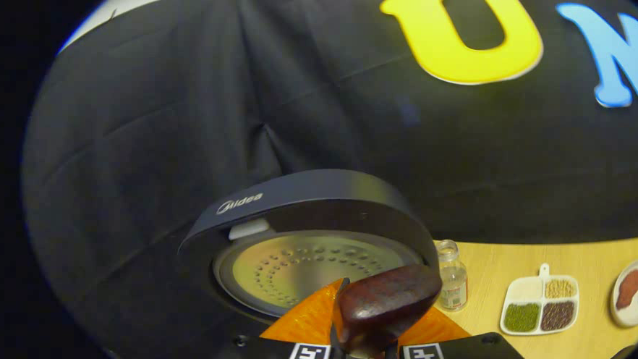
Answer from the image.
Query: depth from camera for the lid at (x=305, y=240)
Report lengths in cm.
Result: About 14.9cm
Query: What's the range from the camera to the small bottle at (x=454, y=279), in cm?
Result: About 29.5cm
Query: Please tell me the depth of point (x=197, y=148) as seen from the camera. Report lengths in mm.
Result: About 643mm
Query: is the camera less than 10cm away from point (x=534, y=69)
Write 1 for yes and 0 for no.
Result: 0
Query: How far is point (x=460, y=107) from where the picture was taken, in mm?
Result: About 411mm
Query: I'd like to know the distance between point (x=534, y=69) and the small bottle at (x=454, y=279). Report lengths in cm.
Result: About 50.1cm
